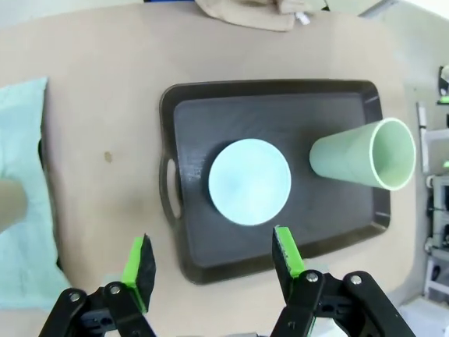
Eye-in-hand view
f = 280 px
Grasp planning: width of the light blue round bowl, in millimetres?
115 mm.
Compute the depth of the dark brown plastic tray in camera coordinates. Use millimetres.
410 mm.
